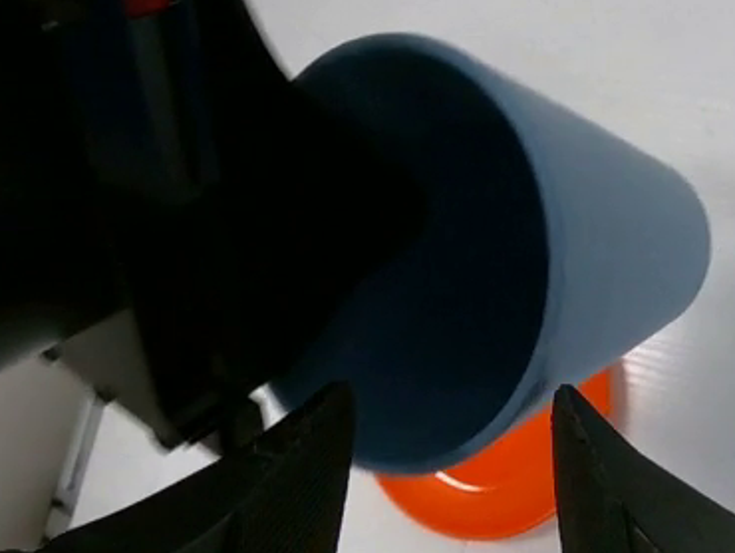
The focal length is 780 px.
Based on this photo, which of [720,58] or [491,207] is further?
[720,58]

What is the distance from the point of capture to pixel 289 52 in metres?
0.555

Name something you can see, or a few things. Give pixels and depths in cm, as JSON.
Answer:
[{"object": "blue cup", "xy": [503, 291], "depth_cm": 21.8}]

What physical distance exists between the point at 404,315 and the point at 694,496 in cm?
11.8

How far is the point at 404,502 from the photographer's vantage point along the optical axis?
0.428 m

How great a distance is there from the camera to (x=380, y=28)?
0.513 m

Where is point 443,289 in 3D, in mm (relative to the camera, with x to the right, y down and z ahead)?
(21, 4, 210)

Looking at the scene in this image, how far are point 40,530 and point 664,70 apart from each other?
582 mm

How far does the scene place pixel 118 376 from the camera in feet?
0.472

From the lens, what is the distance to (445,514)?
16.27 inches

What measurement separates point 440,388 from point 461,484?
0.244 metres

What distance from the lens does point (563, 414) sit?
0.410 feet

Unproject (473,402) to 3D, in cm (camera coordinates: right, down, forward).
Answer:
(2.5, 3.0, 18.4)

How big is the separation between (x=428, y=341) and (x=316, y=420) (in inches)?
3.14

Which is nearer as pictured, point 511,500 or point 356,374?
point 356,374

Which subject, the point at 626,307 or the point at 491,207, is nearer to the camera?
the point at 626,307

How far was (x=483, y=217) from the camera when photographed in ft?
0.706

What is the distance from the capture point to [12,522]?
2.087ft
